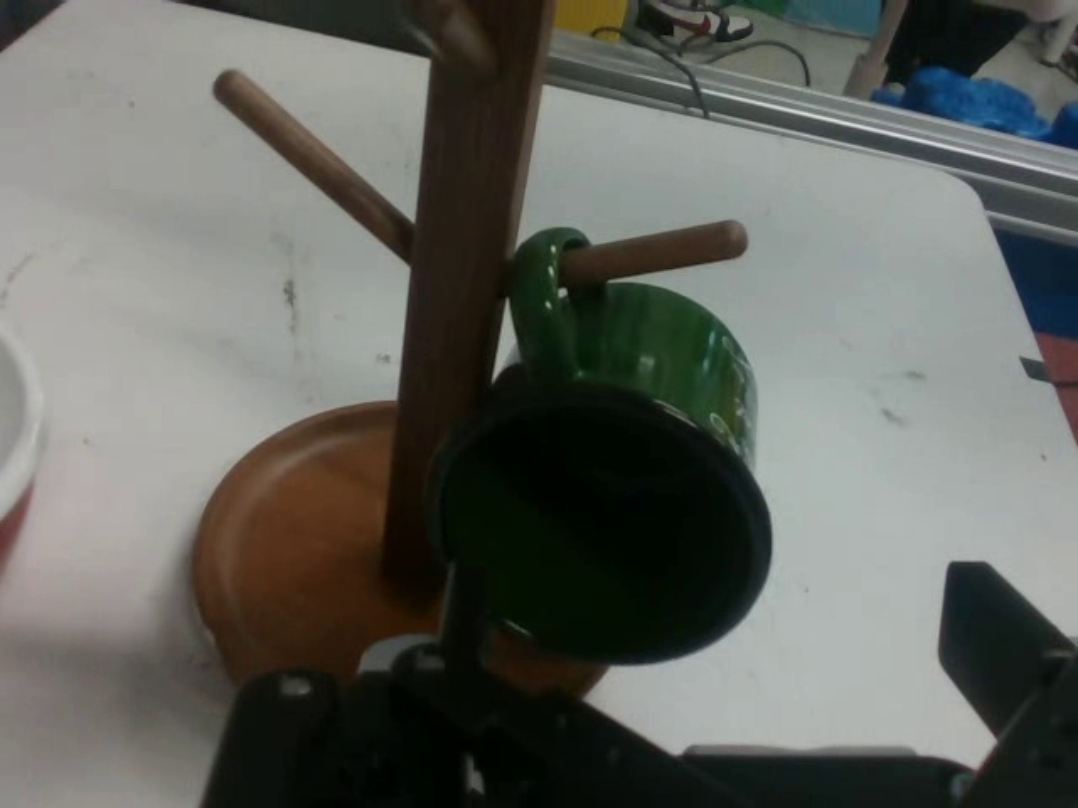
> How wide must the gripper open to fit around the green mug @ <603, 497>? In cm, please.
8 cm
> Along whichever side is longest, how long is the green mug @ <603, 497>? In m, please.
0.11 m
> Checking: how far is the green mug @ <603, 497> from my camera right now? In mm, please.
329 mm
